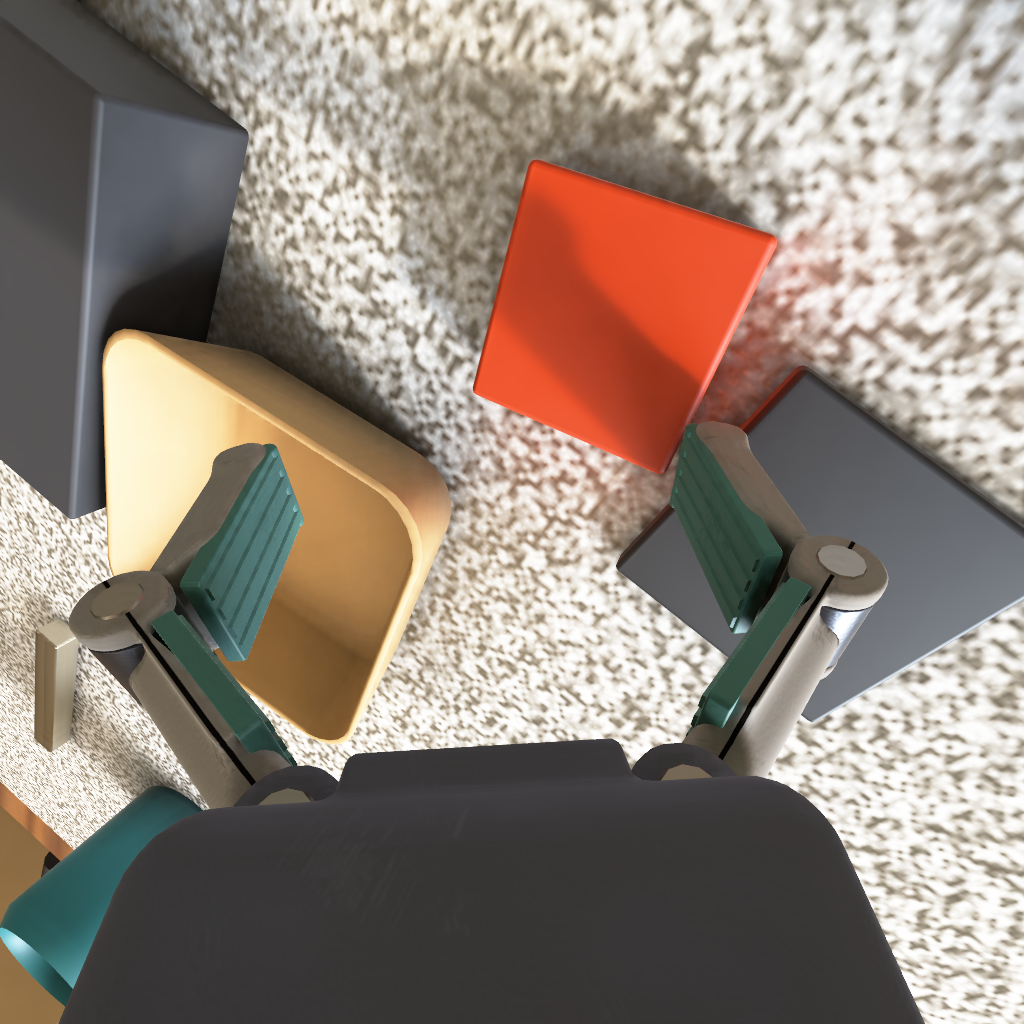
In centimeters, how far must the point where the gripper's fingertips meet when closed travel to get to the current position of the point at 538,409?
2.7

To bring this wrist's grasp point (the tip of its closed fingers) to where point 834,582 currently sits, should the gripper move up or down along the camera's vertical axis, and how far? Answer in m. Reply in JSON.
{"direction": "down", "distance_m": 0.022}

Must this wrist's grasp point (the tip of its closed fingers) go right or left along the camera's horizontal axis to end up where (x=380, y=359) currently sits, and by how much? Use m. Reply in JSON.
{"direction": "left", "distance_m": 0.040}

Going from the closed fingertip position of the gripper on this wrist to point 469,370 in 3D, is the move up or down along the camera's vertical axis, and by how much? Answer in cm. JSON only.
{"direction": "up", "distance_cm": 3.7}

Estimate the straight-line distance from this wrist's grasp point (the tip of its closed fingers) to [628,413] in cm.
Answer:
4.0

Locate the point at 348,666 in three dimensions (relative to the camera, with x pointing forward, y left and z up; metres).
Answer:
(0.243, 0.074, -0.070)

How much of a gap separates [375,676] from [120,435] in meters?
0.129

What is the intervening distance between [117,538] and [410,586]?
5.71 inches

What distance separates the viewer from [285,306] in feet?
0.645

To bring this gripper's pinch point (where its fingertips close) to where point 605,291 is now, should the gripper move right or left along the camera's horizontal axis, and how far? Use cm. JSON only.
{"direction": "right", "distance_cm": 2.9}

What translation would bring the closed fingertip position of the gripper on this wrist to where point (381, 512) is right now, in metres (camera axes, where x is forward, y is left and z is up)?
(0.078, 0.045, -0.010)

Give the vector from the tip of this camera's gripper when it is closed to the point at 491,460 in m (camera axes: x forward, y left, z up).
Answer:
(0.052, 0.000, 0.008)

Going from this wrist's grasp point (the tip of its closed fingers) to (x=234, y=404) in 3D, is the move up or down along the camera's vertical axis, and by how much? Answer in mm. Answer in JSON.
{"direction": "up", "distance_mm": 34}

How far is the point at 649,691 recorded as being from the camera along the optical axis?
20.1 centimetres

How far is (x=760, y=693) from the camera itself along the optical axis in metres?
0.076

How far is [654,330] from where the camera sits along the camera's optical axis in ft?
0.427

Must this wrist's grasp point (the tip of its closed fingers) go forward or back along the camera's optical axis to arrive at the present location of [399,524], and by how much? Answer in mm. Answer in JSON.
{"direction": "forward", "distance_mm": 77}

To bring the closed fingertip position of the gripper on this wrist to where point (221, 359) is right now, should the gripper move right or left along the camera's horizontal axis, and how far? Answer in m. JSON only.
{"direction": "left", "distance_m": 0.090}

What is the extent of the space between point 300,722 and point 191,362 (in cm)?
14.5

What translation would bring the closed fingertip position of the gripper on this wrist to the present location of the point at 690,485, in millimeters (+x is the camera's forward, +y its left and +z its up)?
(-9, -49, -4)
